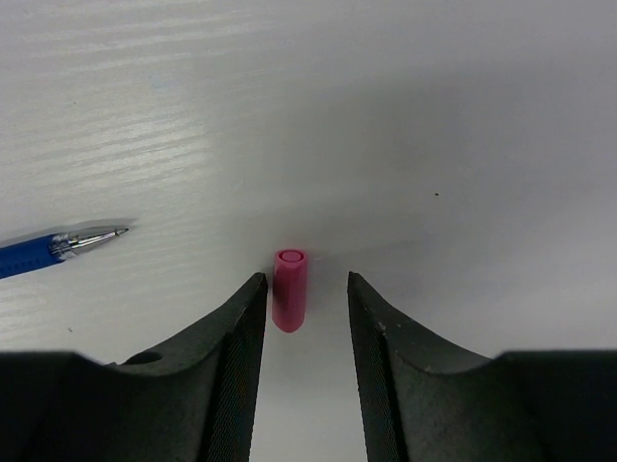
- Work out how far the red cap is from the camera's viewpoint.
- Looks like 14.6 centimeters.
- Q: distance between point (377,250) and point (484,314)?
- Approximately 6.1 centimeters.
